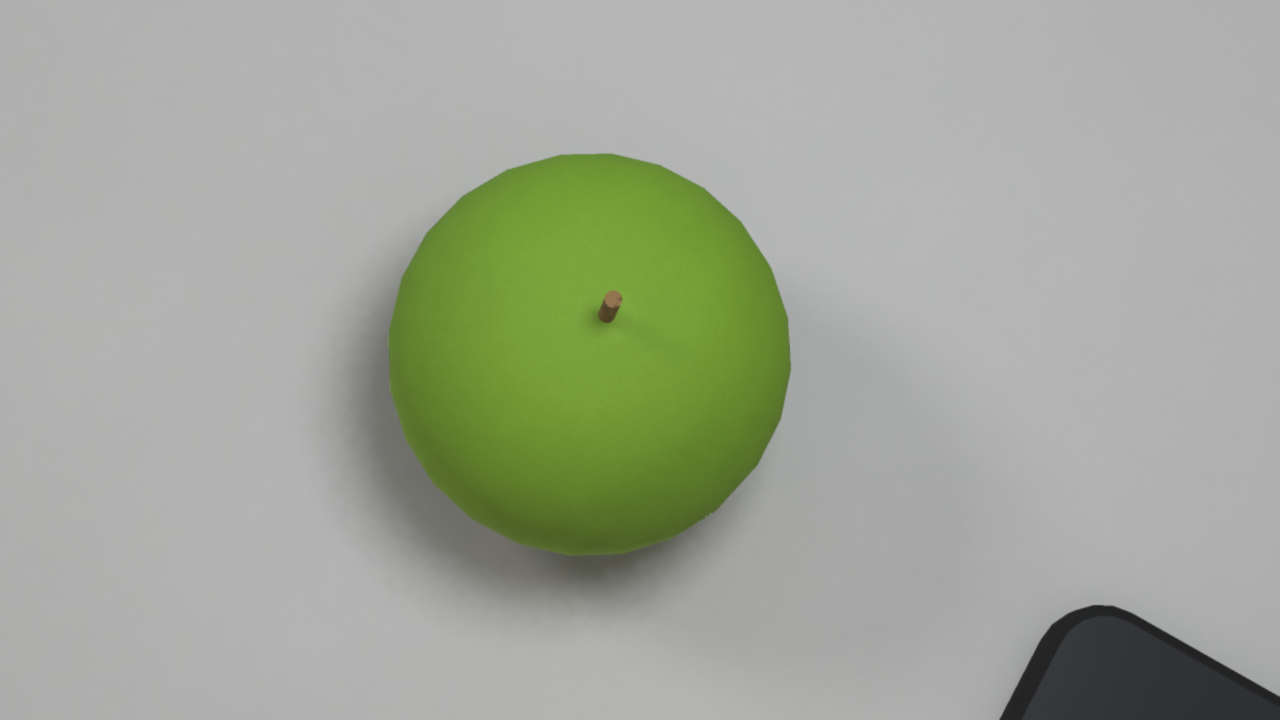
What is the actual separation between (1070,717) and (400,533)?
0.112m

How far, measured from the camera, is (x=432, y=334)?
1.341 feet

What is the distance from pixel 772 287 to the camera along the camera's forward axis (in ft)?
1.381

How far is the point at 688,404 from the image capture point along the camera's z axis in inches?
15.91

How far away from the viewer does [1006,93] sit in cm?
47.5

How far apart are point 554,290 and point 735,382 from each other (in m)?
0.030

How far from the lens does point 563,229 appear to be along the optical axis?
406 millimetres

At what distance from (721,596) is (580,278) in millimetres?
74

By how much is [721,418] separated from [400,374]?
0.049 metres

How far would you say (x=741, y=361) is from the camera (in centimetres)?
40.9

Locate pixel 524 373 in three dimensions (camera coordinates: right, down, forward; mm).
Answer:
(-17, 2, 401)

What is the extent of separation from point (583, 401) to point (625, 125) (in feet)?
0.265

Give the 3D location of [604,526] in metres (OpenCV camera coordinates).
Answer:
(-0.005, 0.025, 0.412)

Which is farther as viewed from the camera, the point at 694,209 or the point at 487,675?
the point at 487,675

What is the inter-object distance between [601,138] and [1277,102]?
117 mm

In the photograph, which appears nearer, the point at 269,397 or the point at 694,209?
the point at 694,209

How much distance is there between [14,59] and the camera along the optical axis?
0.458m

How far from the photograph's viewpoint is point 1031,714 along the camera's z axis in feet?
1.463

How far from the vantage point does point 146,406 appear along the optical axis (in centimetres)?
44.9

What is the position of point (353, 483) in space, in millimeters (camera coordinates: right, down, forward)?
(-46, 20, 450)
